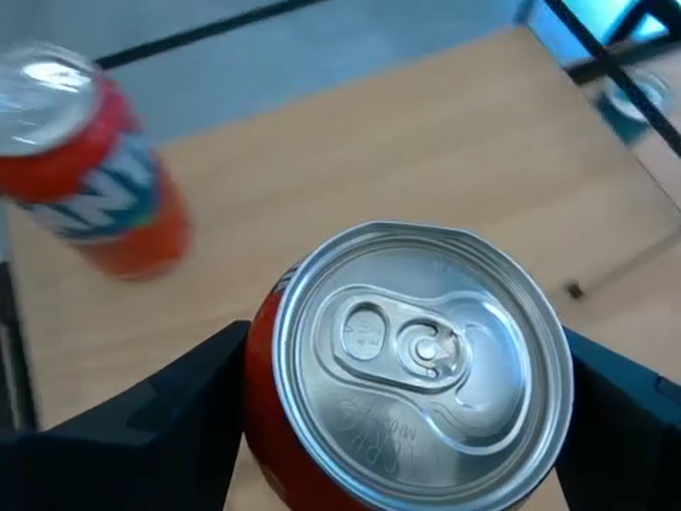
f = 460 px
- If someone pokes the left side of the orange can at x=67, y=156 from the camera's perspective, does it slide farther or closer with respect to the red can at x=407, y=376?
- Closer
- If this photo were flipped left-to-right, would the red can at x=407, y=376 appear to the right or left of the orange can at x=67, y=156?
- Left
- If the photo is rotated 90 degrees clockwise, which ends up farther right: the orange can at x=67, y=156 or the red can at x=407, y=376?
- The orange can
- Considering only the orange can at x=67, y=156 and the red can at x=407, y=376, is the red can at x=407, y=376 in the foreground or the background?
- The foreground
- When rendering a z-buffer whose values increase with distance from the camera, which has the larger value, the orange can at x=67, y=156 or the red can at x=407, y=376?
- The orange can
